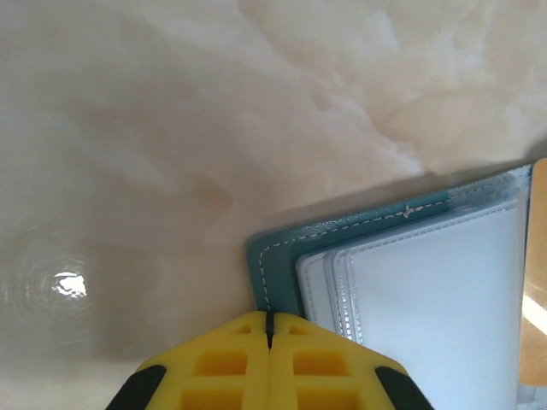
By my estimate, the spot at <307, 50> is 7.8 cm from the camera.
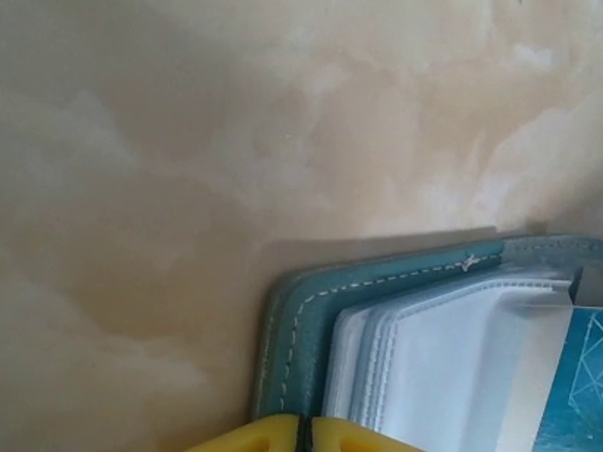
By my estimate, the spot at <244, 291> is 8.4 cm from the camera.
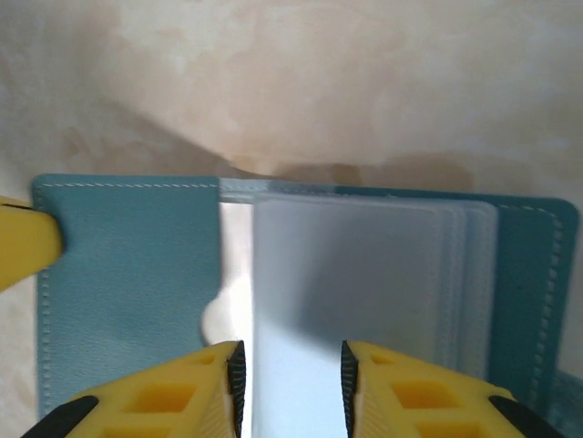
By my estimate, the spot at <365, 130> is 10.3 cm from the camera.
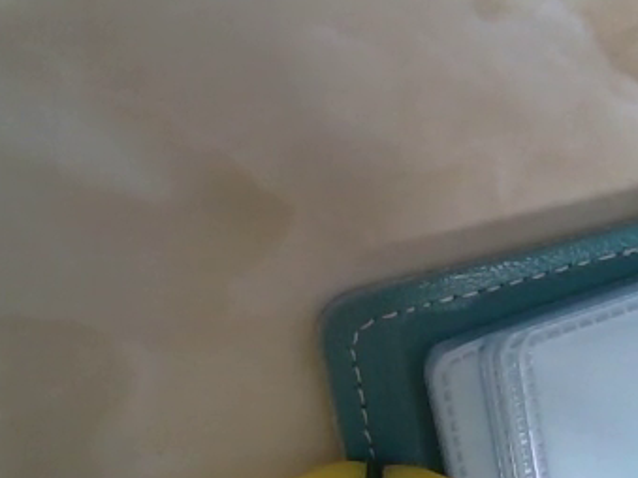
By my estimate, the spot at <177, 477> is 9.1 cm from the camera.
